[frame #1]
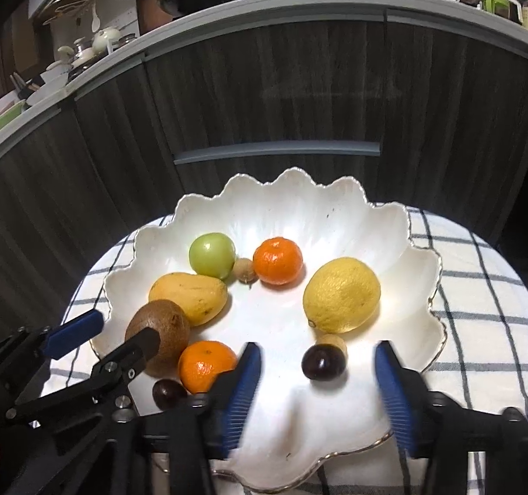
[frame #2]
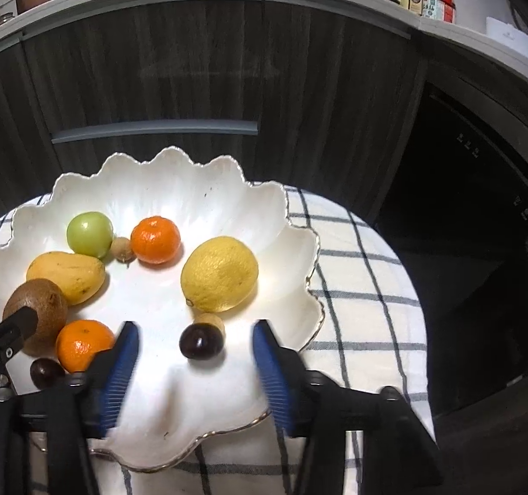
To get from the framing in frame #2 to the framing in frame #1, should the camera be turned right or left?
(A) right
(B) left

(B) left

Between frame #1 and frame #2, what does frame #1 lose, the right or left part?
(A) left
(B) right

(B) right

